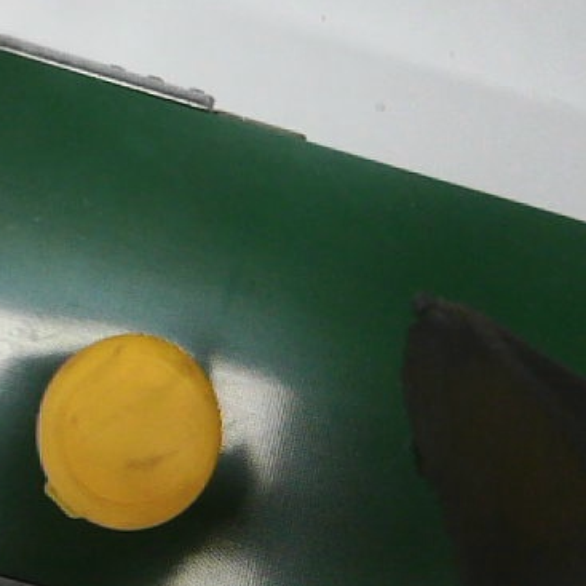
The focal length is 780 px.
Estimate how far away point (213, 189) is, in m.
0.258
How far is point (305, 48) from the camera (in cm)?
35.0
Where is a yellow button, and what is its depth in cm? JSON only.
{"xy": [131, 417], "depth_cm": 16.5}
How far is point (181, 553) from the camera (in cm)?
22.9
